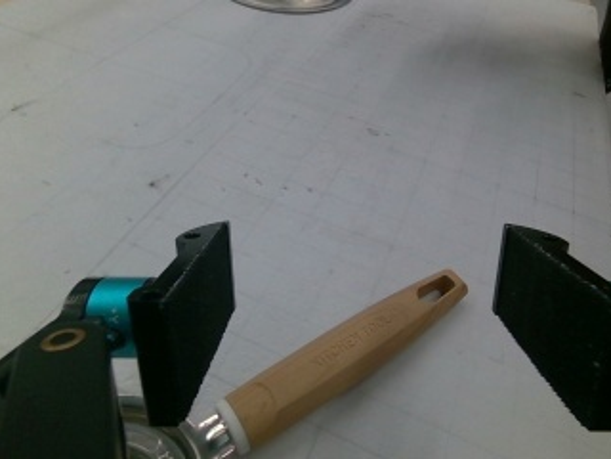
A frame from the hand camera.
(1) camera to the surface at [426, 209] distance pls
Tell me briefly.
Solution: The surface at [426, 209] is at a depth of 24.1 cm.
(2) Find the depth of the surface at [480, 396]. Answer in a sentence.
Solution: The distance between the camera and the surface at [480, 396] comes out to 17.2 cm.
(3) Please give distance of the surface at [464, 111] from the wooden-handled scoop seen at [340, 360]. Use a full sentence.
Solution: As the crow flies, the surface at [464, 111] to the wooden-handled scoop seen at [340, 360] is 23.4 cm.
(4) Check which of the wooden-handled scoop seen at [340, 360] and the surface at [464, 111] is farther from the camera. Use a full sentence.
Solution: Given the wooden-handled scoop seen at [340, 360] and the surface at [464, 111], the farther one from the lens is the surface at [464, 111].
